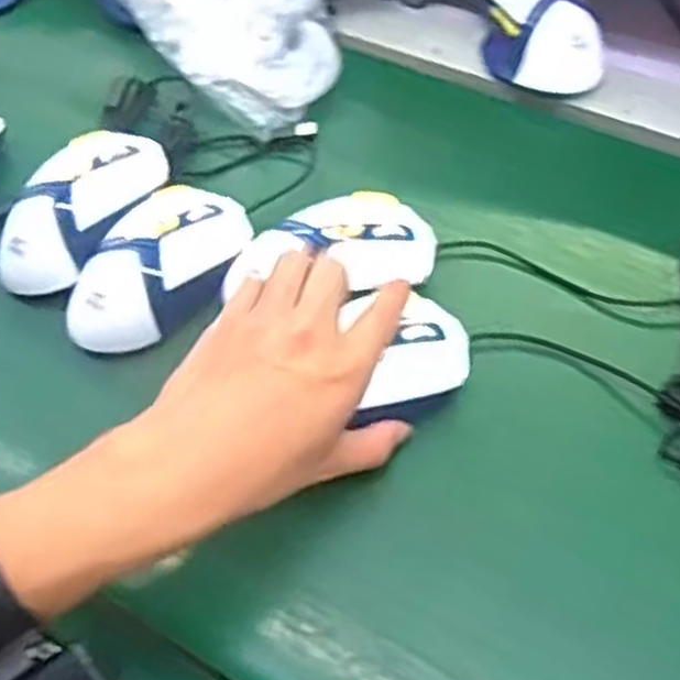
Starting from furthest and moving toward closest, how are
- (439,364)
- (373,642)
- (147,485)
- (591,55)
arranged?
(591,55) → (439,364) → (373,642) → (147,485)

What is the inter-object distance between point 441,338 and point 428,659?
0.157m

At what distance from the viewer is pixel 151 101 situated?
1.964 ft

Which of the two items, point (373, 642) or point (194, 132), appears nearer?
point (373, 642)

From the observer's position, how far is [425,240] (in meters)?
0.502

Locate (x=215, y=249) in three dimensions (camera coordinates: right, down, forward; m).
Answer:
(-0.072, -0.053, 0.495)

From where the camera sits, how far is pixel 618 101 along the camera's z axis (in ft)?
1.899

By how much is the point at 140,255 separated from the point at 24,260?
7.5cm

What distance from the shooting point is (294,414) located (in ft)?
1.218

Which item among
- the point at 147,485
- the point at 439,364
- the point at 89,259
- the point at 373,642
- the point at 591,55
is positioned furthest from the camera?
the point at 591,55

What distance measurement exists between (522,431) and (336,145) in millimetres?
237

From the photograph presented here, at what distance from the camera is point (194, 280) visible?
48.8 cm

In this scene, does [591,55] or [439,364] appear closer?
[439,364]

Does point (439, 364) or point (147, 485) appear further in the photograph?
point (439, 364)

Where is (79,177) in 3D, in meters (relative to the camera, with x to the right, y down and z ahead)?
(-0.157, -0.098, 0.512)

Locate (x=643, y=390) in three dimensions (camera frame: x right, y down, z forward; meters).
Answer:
(0.158, 0.026, 0.459)

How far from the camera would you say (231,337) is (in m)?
0.397

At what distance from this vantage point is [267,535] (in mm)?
427

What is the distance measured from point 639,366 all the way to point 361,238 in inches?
6.46

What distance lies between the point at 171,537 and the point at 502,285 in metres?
0.243

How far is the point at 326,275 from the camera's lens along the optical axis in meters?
0.425

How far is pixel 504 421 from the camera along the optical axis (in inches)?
17.81

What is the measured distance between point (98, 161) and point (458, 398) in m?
0.261
